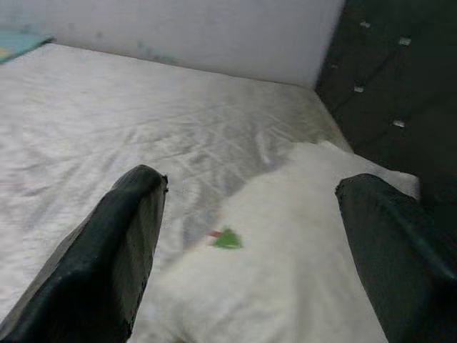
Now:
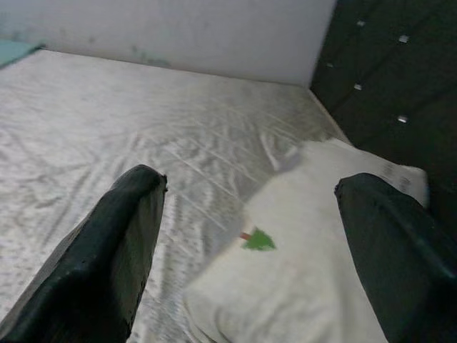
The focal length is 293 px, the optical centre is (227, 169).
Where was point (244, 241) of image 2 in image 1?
[213, 239]
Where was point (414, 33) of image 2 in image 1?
[414, 36]
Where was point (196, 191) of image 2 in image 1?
[181, 187]
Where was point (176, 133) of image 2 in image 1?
[170, 129]
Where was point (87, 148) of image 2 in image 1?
[81, 140]
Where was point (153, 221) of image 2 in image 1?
on the gripper
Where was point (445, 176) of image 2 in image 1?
[436, 184]
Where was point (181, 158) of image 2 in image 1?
[172, 155]
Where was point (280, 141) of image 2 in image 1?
[276, 142]
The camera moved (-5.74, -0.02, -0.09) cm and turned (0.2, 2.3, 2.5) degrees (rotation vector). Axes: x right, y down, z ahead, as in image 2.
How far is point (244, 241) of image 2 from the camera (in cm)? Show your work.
Match in image 1: (213, 239)
Lens distortion: small
Without the rotation = (213, 239) rotated by (-0.2, -2.3, -2.5) degrees = (204, 241)
Disparity in x = 204 − 244 = -40 px
Pixels from centre = 204 − 227 = -23 px
Depth = (focal length × move right − pixels from centre × move ahead) / disparity = (293 × (-5.74) − (-23) × (-0.09)) / (-40) = (-1681.82 − 2.07) / (-40) = -1683.89 / (-40) = 42.1 cm
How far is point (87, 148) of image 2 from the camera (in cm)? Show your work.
Match in image 1: (81, 140)
Lens distortion: small
Without the rotation = (81, 140) rotated by (-0.2, -2.3, -2.5) degrees = (65, 147)
Disparity in x = 65 − 87 = -22 px
Pixels from centre = 65 − 227 = -162 px
Depth = (focal length × move right − pixels from centre × move ahead) / disparity = (293 × (-5.74) − (-162) × (-0.09)) / (-22) = (-1681.82 − 14.58) / (-22) = -1696.4 / (-22) = 77.1 cm
